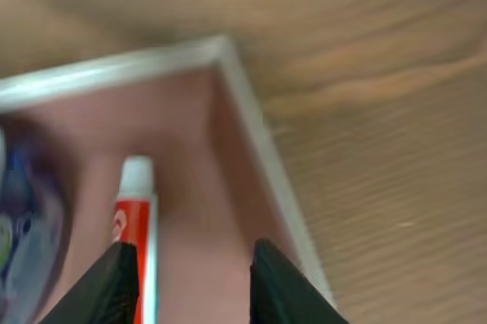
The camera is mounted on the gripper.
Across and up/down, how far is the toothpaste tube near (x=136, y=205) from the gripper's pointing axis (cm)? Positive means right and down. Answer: [-2.3, 5.8]
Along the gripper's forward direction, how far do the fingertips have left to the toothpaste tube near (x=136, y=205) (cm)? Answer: 9.3
